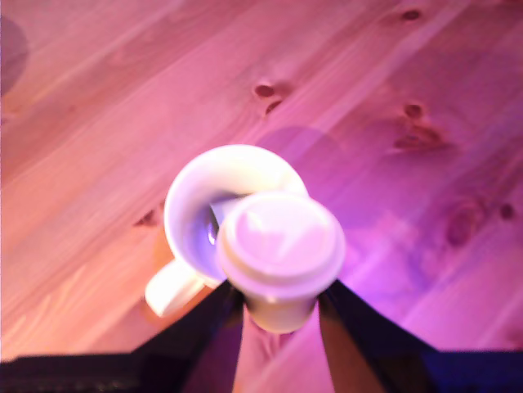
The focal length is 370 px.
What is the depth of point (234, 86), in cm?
32.3
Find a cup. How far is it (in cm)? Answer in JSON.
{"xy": [280, 245], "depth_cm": 10.0}
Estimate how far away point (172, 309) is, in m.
0.210
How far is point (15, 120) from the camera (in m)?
0.306
